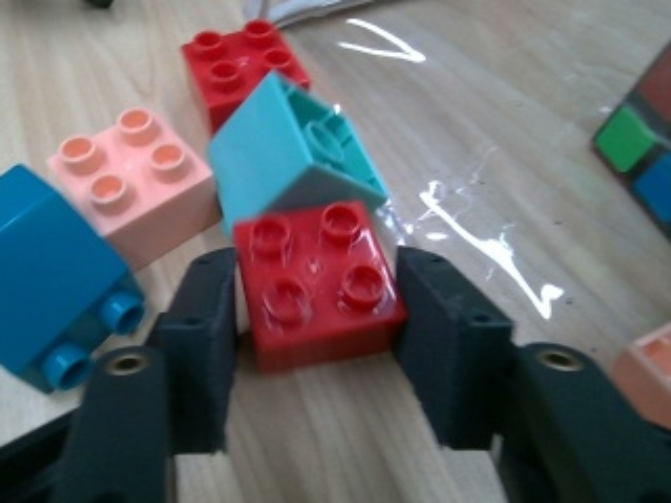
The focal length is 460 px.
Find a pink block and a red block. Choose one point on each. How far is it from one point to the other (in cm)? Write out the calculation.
Pink block: pixel (135, 177), depth ≈ 11.1 cm
Red block: pixel (326, 311), depth ≈ 8.2 cm
Offset in the image plane ≈ 5.2 cm
Depth offset = 11.1 − 8.2 = 2.9 cm
Straight-line distance = √(offset in the image plane² + depth offset²) = √(5.2² + 2.9²) = 6.0 cm
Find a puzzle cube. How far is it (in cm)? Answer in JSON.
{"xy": [659, 137], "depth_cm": 12.0}
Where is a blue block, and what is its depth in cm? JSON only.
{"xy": [9, 267], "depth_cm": 8.9}
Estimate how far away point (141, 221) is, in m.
0.107
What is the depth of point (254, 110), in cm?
11.1
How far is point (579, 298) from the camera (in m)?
0.114
